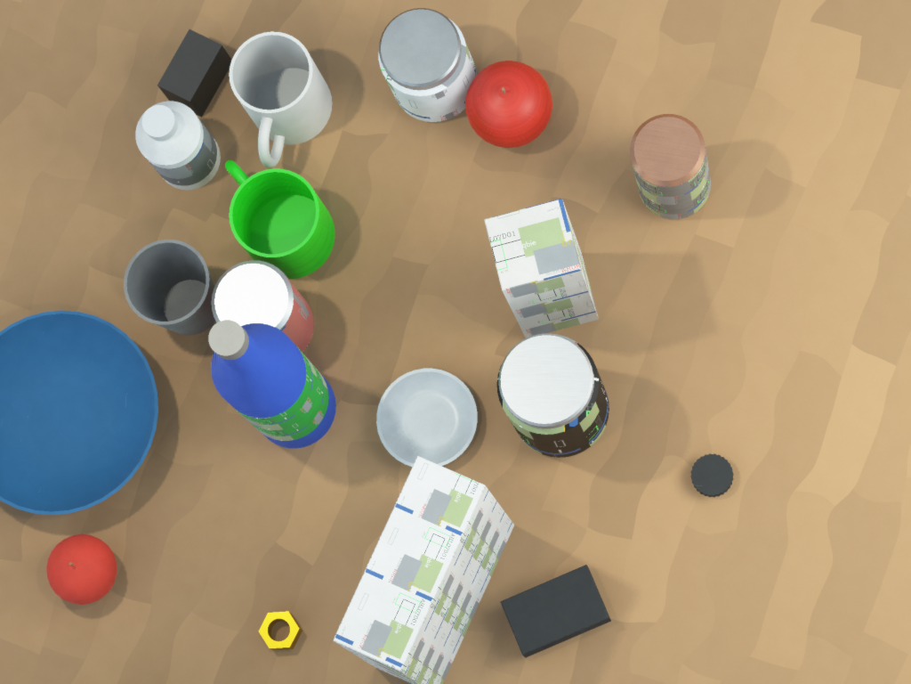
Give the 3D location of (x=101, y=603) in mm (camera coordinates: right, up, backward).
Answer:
(-322, -238, -2563)

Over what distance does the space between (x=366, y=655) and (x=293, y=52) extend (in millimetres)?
603

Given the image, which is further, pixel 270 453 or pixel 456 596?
pixel 270 453

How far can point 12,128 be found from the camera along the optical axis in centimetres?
267.2

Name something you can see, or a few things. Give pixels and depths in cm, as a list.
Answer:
- bottle [178, 145]: 254.1 cm
- can [671, 166]: 245.4 cm

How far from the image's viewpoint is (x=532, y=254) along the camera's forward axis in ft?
7.809

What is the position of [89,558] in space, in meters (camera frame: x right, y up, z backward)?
(-0.327, -0.193, -2.516)

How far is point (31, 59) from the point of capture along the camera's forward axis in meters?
2.684

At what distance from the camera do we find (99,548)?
2.526 m

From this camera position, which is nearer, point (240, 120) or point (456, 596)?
point (456, 596)

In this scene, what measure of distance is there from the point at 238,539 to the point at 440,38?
19.19 inches

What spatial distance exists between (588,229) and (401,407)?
0.236 meters

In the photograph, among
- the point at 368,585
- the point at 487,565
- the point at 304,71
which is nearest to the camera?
the point at 368,585

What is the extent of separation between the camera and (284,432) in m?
2.493

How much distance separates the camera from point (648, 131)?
246.3 centimetres

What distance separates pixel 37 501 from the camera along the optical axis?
2.558 m

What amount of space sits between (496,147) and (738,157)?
0.223 meters

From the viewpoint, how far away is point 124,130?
8.716 feet
